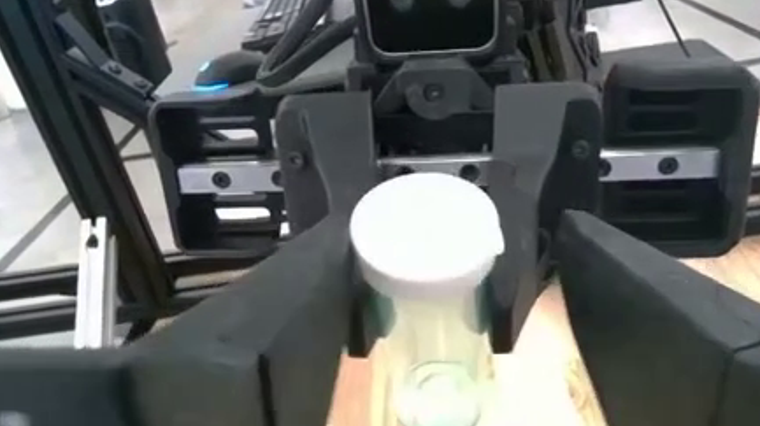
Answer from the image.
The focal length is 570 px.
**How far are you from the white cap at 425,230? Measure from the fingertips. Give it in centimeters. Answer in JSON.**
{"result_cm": 1.3}

